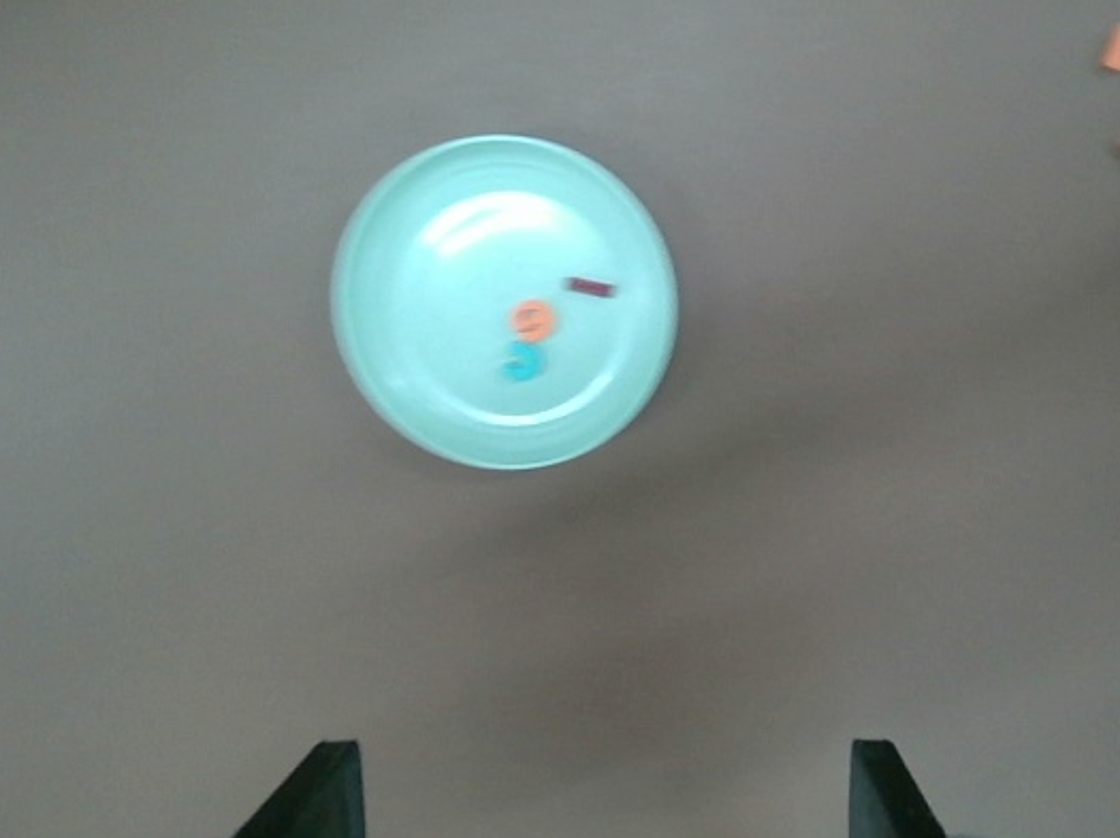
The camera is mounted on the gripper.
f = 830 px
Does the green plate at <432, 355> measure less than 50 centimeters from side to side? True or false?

true

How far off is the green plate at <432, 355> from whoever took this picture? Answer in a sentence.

Looking through the camera, the green plate at <432, 355> is about 512 millimeters away.

